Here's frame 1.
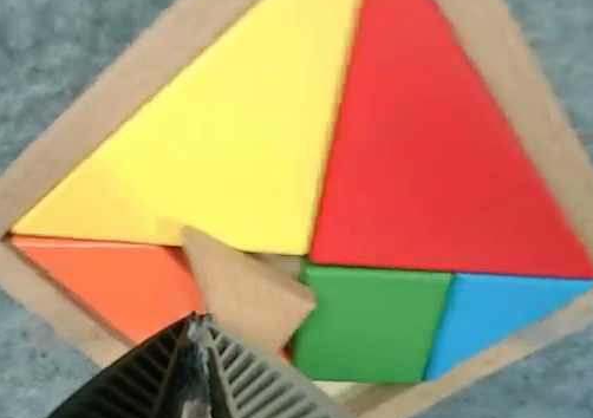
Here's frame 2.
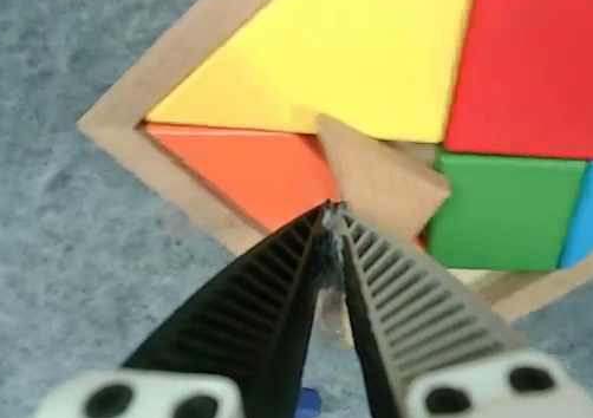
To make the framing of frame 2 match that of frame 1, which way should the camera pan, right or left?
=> right
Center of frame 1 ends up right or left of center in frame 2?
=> right
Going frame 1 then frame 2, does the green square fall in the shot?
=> no
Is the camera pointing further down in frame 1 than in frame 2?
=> no
